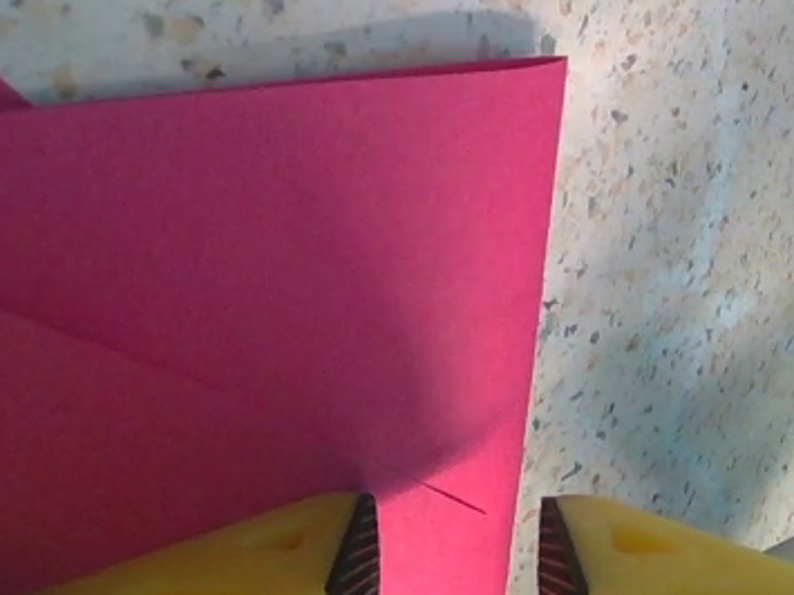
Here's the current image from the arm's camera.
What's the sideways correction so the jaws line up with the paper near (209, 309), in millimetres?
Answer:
For the paper near (209, 309): 21 millimetres to the left.
